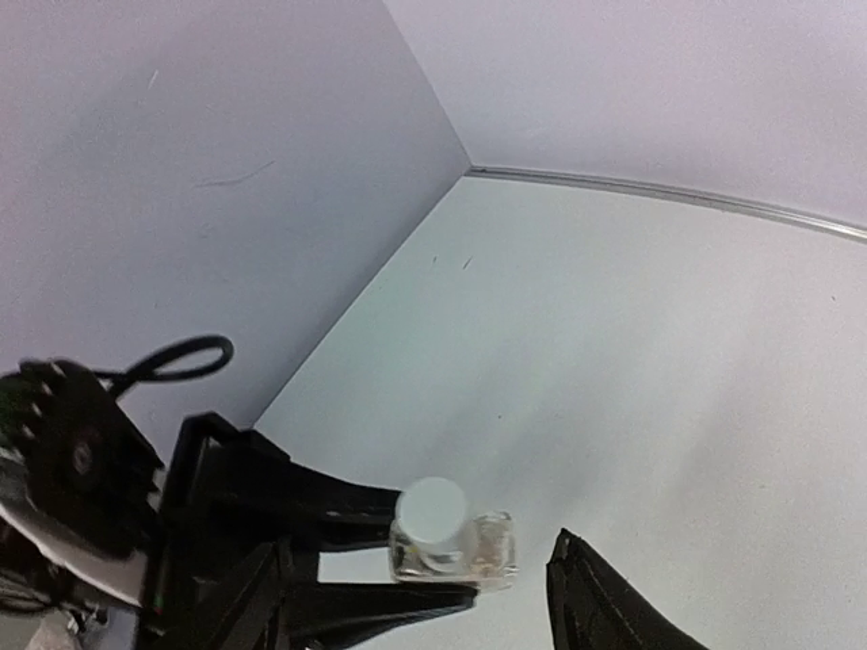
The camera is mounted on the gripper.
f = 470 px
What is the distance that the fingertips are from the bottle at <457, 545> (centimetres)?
1.6
